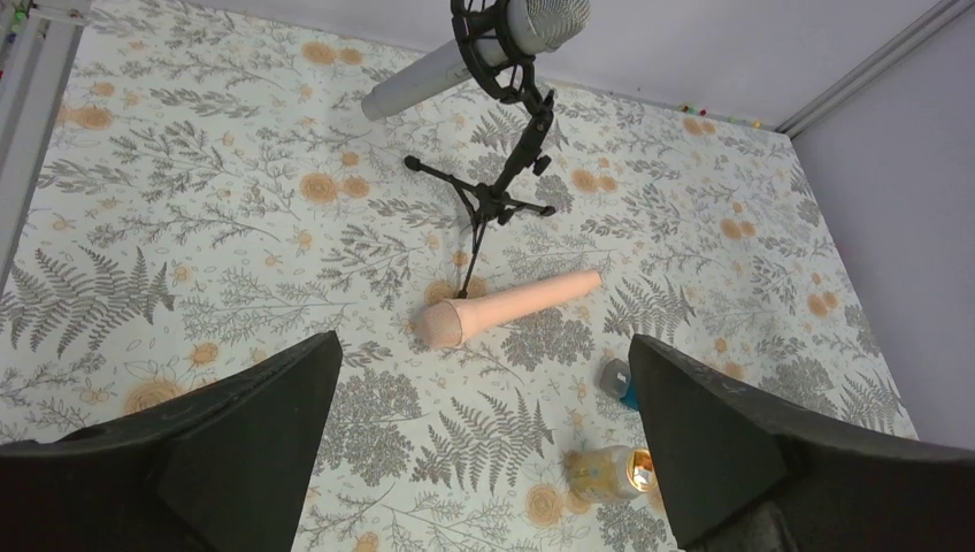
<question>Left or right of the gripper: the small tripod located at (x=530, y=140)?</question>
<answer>right</answer>
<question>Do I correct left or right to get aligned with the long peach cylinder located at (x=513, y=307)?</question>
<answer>right</answer>
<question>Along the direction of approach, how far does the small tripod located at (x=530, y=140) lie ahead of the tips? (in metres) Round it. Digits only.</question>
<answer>0.31</answer>
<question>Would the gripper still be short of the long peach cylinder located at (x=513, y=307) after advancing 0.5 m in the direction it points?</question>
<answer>Nope.</answer>
